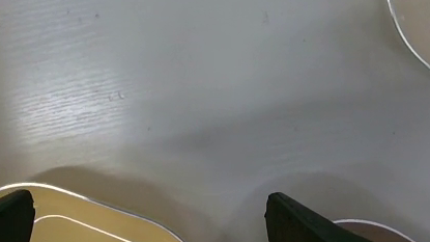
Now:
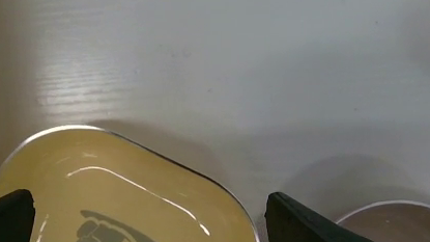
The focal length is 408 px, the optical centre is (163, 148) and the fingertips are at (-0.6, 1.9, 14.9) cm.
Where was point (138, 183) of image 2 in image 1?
[95, 226]
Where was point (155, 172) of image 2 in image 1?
[106, 216]
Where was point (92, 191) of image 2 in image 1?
[54, 237]
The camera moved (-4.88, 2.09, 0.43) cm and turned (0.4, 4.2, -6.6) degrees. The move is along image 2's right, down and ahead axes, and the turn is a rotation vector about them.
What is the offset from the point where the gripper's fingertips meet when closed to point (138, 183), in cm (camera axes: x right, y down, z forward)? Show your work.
Match in image 1: (95, 226)
Lens distortion: small
With the camera's turn undone = (95, 226) rotated by (-0.4, -4.2, 6.6) degrees = (55, 220)
Shift in x = 55 − 138 = -83 px
Pixels from centre = 55 − 163 = -108 px
Depth = (focal length × move right − pixels from centre × move ahead) / shift = (408 × (-4.88) − (-108) × 0.43) / (-83) = (-1991.04 − (-46.44)) / (-83) = -1944.6 / (-83) = 23.4 cm
Right of the camera = (x − centre x) × depth / focal length = (138 − 163) × 23.4 / 408 = -1.4 cm
Down from the camera = (y − centre y) × depth / focal length = (183 − 148) × 23.4 / 408 = 2.0 cm
Offset = (right, down, depth) − fingertips = (-1.4, 2.0, 23.4) − (-0.6, 1.9, 14.9) = (-0.8, 0.1, 8.5) cm
Between the fingers? no
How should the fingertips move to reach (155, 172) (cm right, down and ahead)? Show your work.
Match in image 1: (106, 216)
Lens distortion: small
With the camera's turn undone = (106, 216) rotated by (-0.4, -4.2, 6.6) degrees = (67, 211)
Shift in x = 67 − 155 = -88 px
Pixels from centre = 67 − 163 = -96 px
Depth = (focal length × move right − pixels from centre × move ahead) / shift = (408 × (-4.88) − (-96) × 0.43) / (-88) = (-1991.04 − (-41.28)) / (-88) = -1949.76 / (-88) = 22.2 cm
Right of the camera = (x − centre x) × depth / focal length = (155 − 163) × 22.2 / 408 = -0.4 cm
Down from the camera = (y − centre y) × depth / focal length = (172 − 148) × 22.2 / 408 = 1.3 cm
Offset = (right, down, depth) − fingertips = (-0.4, 1.3, 22.2) − (-0.6, 1.9, 14.9) = (0.2, -0.6, 7.3) cm
Between the fingers? no
